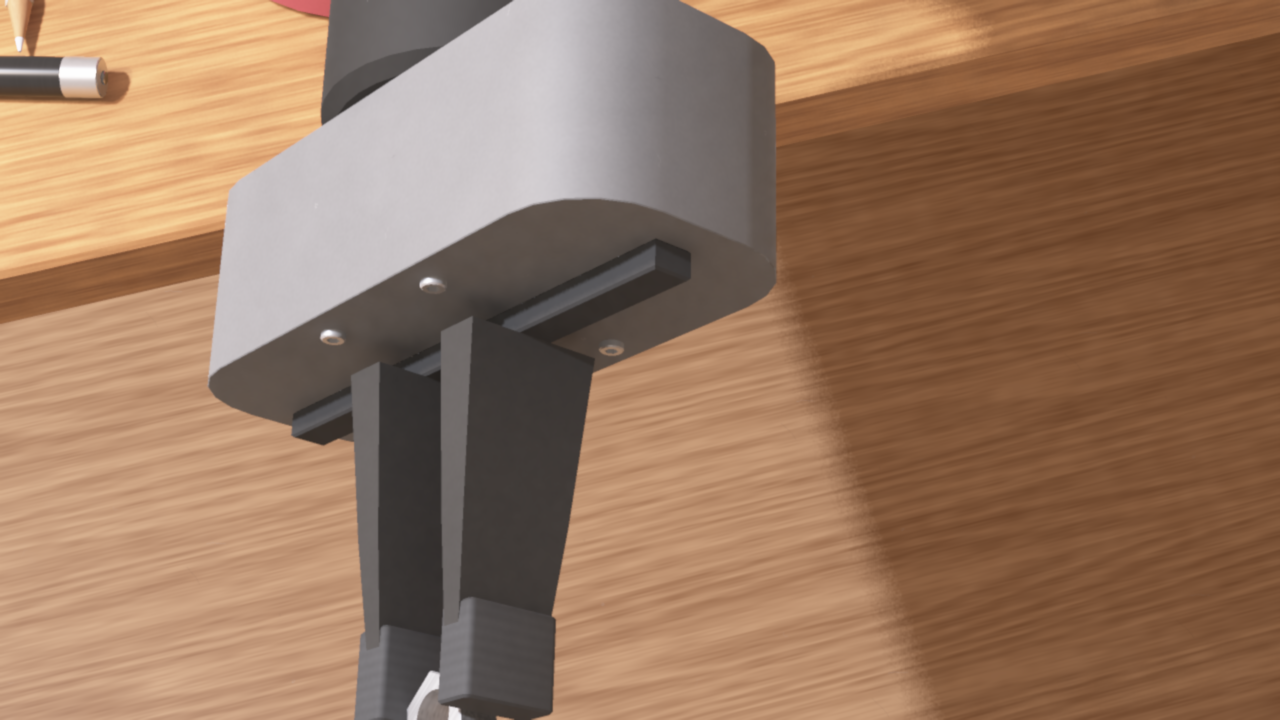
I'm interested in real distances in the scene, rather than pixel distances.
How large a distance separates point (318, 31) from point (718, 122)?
0.398 m

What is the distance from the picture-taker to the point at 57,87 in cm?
72.0

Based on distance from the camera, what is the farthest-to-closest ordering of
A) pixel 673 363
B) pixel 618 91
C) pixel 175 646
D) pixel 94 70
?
pixel 673 363
pixel 175 646
pixel 94 70
pixel 618 91

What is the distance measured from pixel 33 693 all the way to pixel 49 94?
0.912 metres

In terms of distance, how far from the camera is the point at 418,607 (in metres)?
0.396

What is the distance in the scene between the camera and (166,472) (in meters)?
1.622

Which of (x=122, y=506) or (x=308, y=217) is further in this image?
(x=122, y=506)

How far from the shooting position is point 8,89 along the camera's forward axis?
0.721 m

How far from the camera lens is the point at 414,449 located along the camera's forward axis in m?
0.406

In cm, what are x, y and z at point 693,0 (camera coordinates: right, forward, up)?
(1.9, 74.4, 12.9)

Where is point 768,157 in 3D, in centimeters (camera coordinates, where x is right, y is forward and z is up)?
(2.4, 38.2, 3.7)

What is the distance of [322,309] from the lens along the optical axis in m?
0.401

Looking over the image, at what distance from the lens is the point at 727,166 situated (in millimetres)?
371

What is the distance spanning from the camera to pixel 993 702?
1.509m

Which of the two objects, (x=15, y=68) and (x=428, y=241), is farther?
(x=15, y=68)

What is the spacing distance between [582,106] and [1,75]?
42.1cm

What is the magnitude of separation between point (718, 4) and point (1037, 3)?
0.114 meters
